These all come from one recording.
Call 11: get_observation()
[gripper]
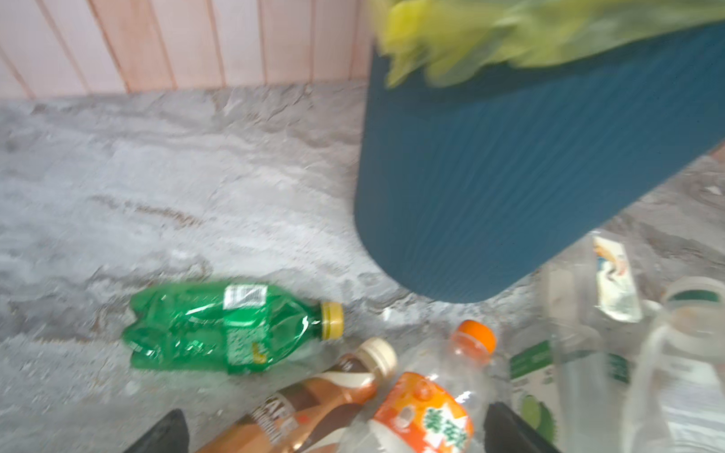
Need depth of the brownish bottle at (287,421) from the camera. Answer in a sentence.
In camera coordinates, the brownish bottle at (287,421) has a depth of 0.170 m.
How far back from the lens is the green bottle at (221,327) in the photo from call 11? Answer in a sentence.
The estimated depth of the green bottle at (221,327) in the photo from call 11 from the camera is 0.213 m.
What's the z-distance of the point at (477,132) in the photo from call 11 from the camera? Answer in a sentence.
The point at (477,132) in the photo from call 11 has a depth from the camera of 0.165 m.
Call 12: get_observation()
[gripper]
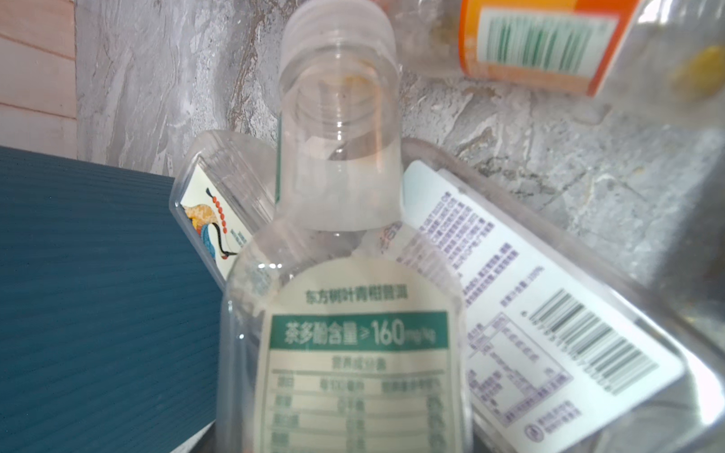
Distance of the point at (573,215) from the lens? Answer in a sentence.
The point at (573,215) lies at roughly 0.128 m from the camera.
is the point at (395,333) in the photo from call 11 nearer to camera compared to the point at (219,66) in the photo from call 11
Yes.
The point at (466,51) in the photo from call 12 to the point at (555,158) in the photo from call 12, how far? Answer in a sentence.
A straight line from the point at (466,51) in the photo from call 12 to the point at (555,158) in the photo from call 12 would be 0.056 m long.
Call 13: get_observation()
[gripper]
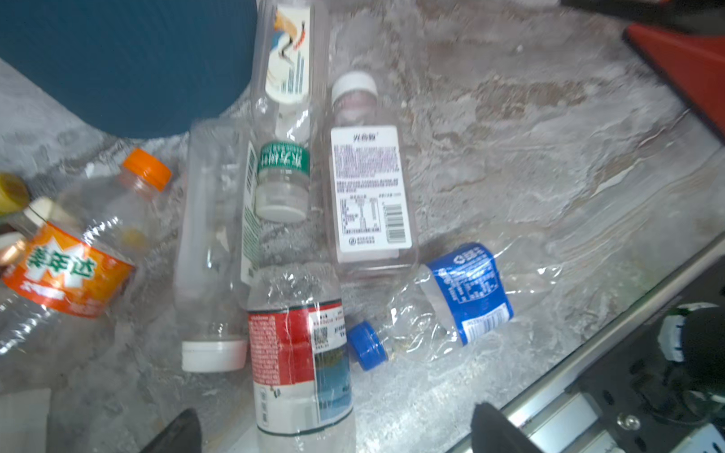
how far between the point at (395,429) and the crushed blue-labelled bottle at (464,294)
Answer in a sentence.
The real-world distance between the point at (395,429) and the crushed blue-labelled bottle at (464,294) is approximately 0.108 m.
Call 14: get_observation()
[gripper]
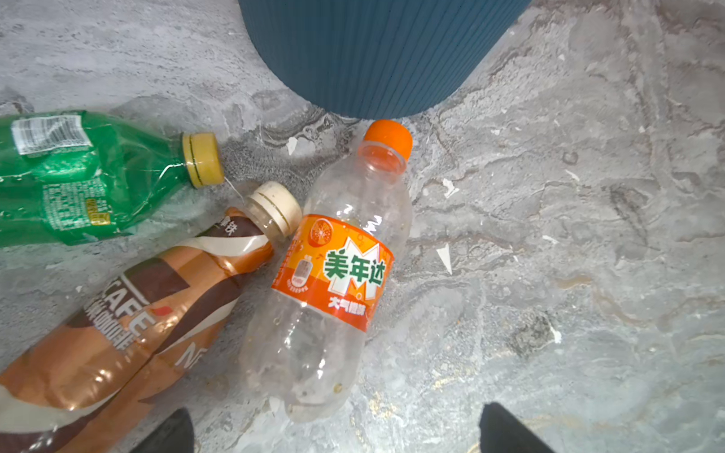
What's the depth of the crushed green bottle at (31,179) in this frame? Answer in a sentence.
The camera is separated from the crushed green bottle at (31,179) by 0.146 m.
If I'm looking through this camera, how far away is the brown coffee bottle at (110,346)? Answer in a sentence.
As far as I can tell, the brown coffee bottle at (110,346) is 0.116 m from the camera.
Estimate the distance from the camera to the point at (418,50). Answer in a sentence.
The range from the camera to the point at (418,50) is 0.171 m.
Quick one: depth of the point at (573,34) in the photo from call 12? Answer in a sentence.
Looking through the camera, the point at (573,34) in the photo from call 12 is about 0.088 m away.
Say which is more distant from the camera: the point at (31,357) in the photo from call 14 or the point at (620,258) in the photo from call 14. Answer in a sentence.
Measured from the camera, the farther of the point at (31,357) in the photo from call 14 and the point at (620,258) in the photo from call 14 is the point at (620,258) in the photo from call 14.
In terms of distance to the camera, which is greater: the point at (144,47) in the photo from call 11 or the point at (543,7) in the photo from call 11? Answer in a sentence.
Comparing the point at (144,47) in the photo from call 11 with the point at (543,7) in the photo from call 11, the object at greater depth is the point at (144,47) in the photo from call 11.
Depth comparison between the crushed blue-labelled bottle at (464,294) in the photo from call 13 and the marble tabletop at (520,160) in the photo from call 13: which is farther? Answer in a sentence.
For the crushed blue-labelled bottle at (464,294) in the photo from call 13 versus the marble tabletop at (520,160) in the photo from call 13, the deeper object is the marble tabletop.
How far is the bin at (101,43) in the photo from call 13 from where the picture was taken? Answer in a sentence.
As far as I can tell, the bin at (101,43) in the photo from call 13 is 0.175 m from the camera.
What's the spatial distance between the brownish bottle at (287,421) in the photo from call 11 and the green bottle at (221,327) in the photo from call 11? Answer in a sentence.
Measured point to point, the brownish bottle at (287,421) in the photo from call 11 and the green bottle at (221,327) in the photo from call 11 are 0.084 m apart.
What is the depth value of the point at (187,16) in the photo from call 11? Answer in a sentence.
Seen from the camera, the point at (187,16) in the photo from call 11 lies at a depth of 0.406 m.
